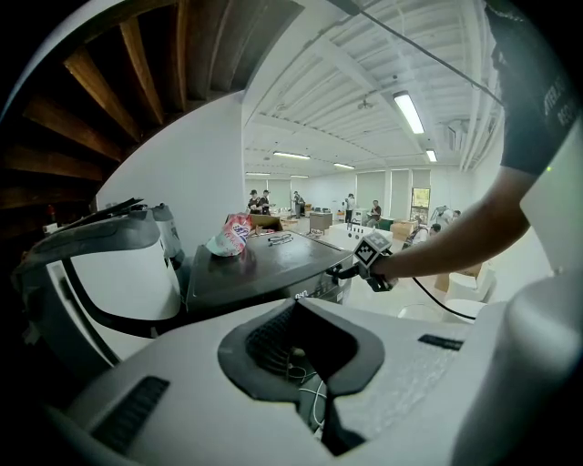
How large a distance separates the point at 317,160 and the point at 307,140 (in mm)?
1707

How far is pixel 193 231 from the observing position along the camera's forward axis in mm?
1416

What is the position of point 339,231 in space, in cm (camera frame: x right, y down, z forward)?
(123.1, -1.4, 359.2)

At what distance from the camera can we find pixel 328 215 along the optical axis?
16.378 feet

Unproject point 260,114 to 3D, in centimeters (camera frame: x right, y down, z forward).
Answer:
(-59.0, -215.1, 202.0)

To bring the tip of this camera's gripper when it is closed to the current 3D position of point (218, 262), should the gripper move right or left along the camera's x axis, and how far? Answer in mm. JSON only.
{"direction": "left", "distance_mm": 308}

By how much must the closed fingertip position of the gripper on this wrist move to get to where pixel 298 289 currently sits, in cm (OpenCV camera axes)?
(0.6, 11.7, 27.8)

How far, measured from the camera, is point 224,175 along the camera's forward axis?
150.5 cm

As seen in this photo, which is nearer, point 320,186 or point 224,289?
point 224,289

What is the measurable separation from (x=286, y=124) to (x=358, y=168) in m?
3.57

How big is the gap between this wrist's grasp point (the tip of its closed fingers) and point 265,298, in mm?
264

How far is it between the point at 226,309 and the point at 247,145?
168.50 inches

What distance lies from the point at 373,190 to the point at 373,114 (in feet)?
11.14

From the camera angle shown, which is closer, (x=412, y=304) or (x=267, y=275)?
(x=267, y=275)

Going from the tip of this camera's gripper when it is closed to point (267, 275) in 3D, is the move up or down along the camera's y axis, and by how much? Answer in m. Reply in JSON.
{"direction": "down", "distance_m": 0.083}

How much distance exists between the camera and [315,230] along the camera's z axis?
17.152ft

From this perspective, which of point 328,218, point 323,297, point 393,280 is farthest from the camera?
point 328,218

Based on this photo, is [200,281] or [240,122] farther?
[240,122]

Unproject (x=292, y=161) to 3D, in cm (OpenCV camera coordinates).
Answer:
(-2.2, -275.8, 502.1)

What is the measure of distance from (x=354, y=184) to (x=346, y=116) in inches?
122.58

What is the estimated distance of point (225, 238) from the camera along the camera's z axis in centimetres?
54.6

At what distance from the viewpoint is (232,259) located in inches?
20.76

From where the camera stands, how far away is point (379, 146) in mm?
3243

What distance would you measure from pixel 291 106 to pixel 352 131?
5.420 ft

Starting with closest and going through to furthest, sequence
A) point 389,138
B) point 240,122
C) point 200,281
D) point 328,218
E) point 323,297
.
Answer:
point 200,281 < point 323,297 < point 240,122 < point 389,138 < point 328,218

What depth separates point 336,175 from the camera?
5.06m

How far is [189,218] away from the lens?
1.36 metres
